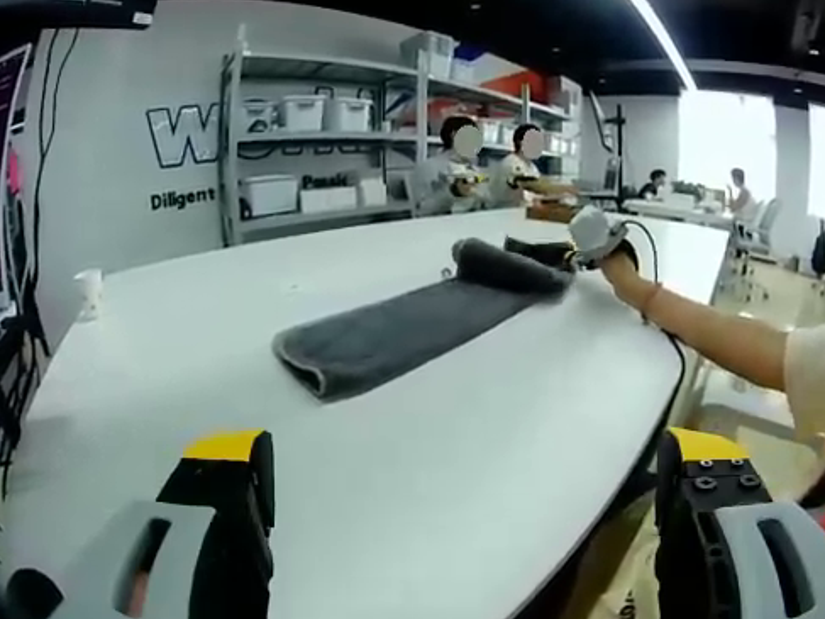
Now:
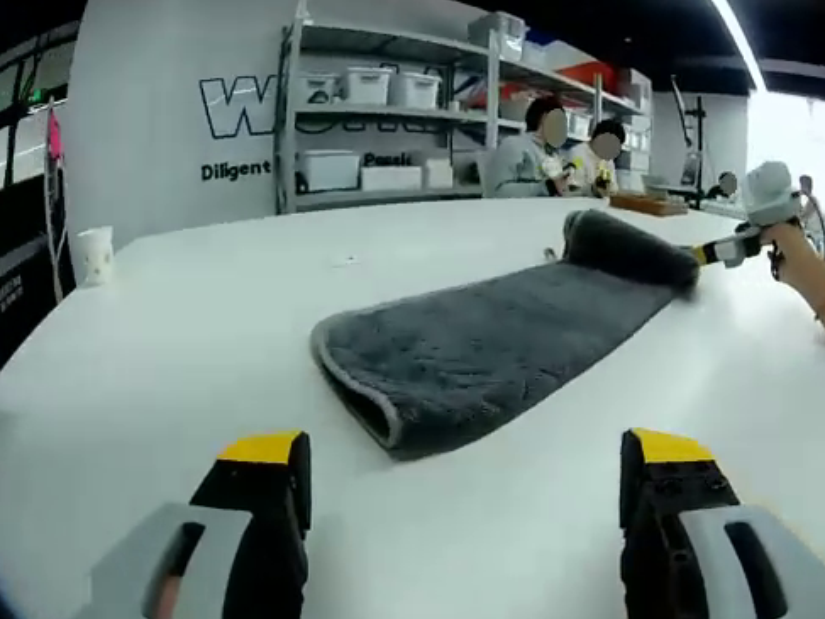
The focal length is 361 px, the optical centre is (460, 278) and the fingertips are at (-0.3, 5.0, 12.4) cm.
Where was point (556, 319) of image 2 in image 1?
[433, 323]
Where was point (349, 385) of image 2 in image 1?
[299, 366]
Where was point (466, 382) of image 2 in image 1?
[366, 361]
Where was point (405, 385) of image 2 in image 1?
[331, 363]
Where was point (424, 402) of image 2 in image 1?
[340, 370]
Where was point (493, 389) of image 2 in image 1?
[381, 364]
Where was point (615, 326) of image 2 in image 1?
[475, 325]
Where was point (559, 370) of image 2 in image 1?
[425, 353]
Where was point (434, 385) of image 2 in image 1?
[347, 363]
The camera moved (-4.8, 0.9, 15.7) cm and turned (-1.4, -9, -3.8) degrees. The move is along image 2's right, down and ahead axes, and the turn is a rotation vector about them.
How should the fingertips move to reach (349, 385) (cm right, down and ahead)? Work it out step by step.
Match in image 1: (299, 366)
Lens distortion: too large to triangulate
Depth by eye ≈ 18.9 cm
Right of the camera ≈ -6.2 cm
Down from the camera ≈ 6.0 cm
From the fingertips = (right, down, depth) - fingertips = (-6.2, 6.0, 18.9) - (-0.3, 5.0, 12.4) = (-5.9, 1.0, 6.5) cm
Would the fingertips close on that exact spot? no
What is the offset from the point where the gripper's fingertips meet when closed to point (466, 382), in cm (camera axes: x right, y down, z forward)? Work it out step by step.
Match in image 1: (366, 361)
Lens distortion: too large to triangulate
Depth by eye ≈ 20.4 cm
Right of the camera ≈ 0.3 cm
Down from the camera ≈ 6.1 cm
From the fingertips = (right, down, depth) - fingertips = (0.3, 6.1, 20.4) - (-0.3, 5.0, 12.4) = (0.6, 1.1, 8.0) cm
Would the fingertips close on that exact spot? no
